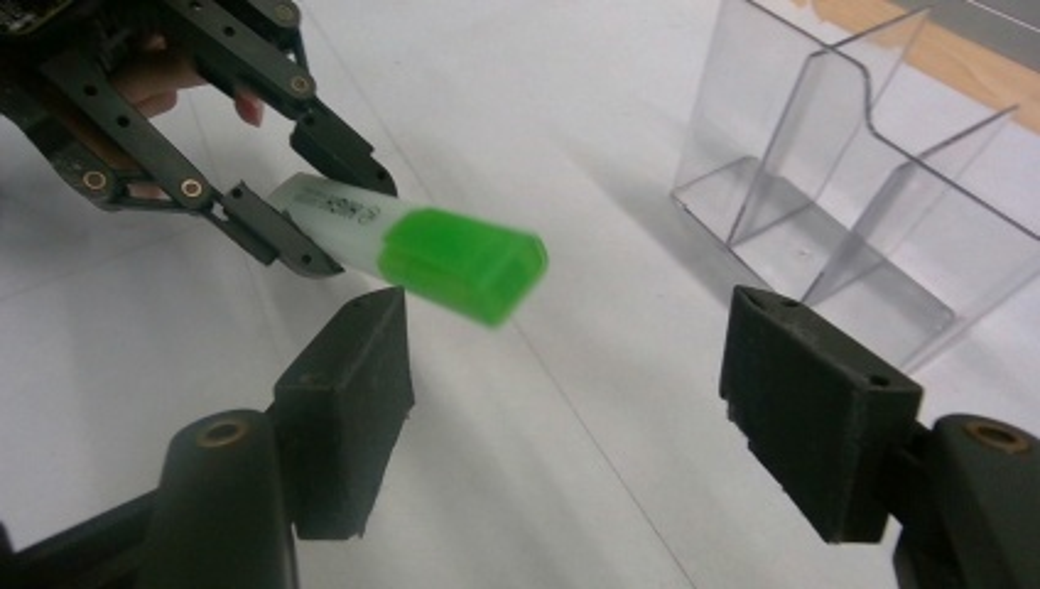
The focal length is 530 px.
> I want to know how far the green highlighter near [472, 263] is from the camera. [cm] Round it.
About 14 cm.
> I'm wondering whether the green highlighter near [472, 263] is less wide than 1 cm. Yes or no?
No.
